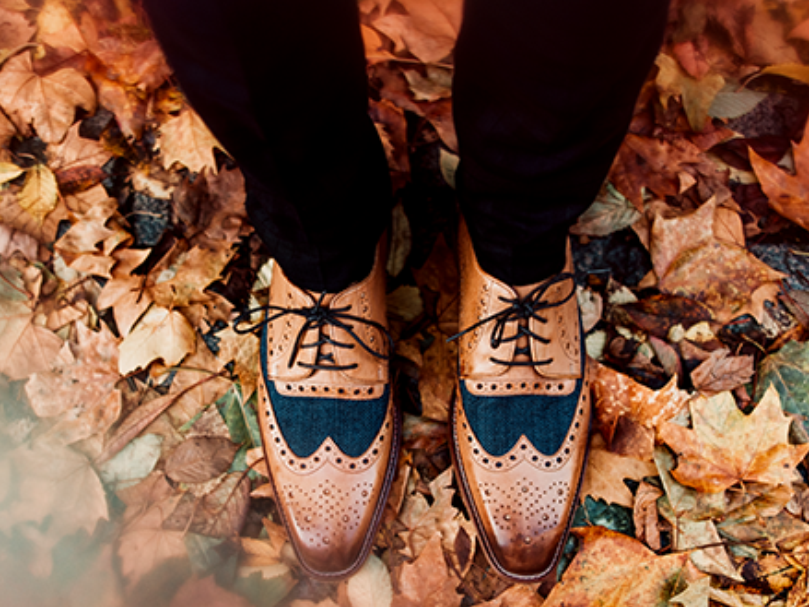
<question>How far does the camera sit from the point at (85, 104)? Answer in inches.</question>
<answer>25.2 inches</answer>
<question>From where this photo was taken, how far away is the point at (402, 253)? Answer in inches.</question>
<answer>24.9 inches</answer>
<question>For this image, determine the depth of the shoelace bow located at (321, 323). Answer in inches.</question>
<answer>21.6 inches</answer>
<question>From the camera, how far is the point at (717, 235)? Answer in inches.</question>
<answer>23.5 inches</answer>
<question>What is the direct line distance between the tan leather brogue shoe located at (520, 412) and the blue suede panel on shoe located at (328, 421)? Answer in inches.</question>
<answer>5.6 inches</answer>
